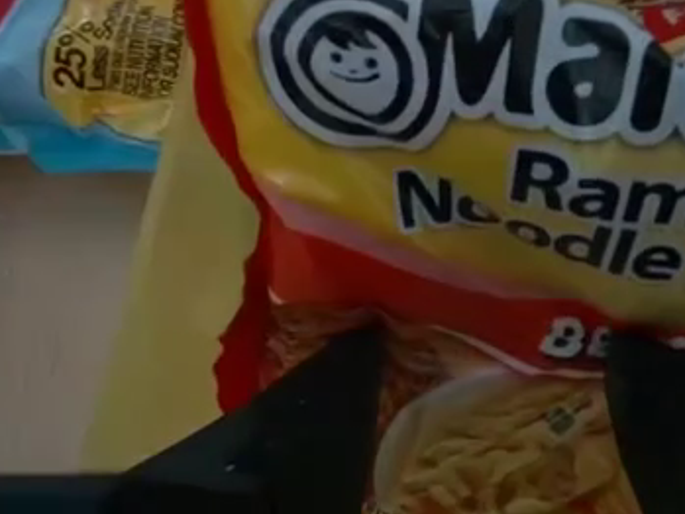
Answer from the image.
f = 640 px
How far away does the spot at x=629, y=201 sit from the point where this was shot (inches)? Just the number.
3.0
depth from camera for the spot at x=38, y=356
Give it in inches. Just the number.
5.5
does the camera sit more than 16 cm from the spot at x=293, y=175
no
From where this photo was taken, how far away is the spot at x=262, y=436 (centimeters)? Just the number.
6.9
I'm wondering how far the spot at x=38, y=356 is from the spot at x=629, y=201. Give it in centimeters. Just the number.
11.9
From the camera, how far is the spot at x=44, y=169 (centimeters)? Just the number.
14.7
